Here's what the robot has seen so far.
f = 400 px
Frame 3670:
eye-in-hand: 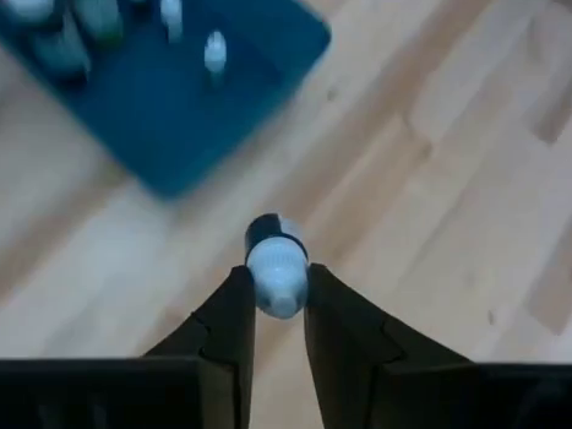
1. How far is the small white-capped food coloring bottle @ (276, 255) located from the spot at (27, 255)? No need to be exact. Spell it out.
Twenty-five centimetres.
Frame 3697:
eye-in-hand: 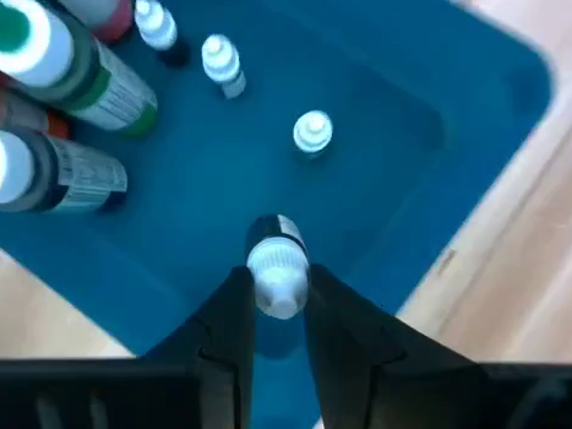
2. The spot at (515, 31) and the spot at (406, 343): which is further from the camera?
The spot at (515, 31).
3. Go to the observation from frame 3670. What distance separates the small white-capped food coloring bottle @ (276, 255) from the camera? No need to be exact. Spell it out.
Eleven centimetres.
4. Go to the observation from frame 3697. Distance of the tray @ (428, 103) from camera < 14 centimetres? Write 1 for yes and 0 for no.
0
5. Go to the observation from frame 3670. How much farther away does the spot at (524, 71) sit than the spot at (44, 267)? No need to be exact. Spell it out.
Fourteen centimetres.
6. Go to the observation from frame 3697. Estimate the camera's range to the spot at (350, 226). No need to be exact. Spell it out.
Twenty-two centimetres.
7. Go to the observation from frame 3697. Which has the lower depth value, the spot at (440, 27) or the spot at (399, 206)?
The spot at (440, 27).
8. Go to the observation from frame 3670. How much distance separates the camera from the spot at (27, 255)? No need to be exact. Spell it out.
Twenty-eight centimetres.
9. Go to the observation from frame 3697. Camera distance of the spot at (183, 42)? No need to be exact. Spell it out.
Twenty-one centimetres.
